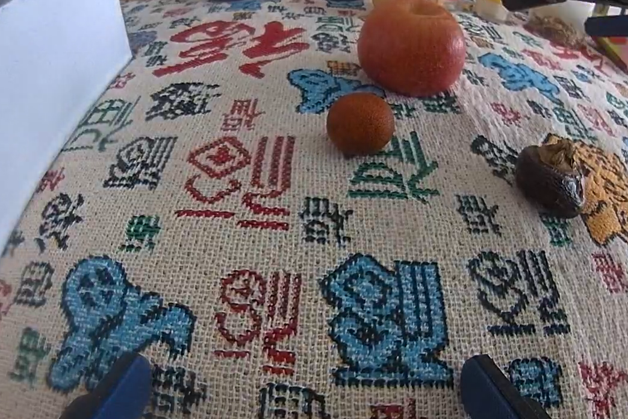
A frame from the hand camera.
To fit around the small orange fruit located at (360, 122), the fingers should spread 3.2 centimetres.
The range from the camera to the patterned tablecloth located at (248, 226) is 15.0 centimetres.
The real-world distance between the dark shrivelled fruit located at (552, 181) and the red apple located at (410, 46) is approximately 10.7 centimetres.
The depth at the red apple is 18.0 centimetres.
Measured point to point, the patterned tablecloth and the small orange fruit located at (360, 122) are 6.9 centimetres apart.
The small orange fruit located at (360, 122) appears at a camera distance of 15.9 centimetres.
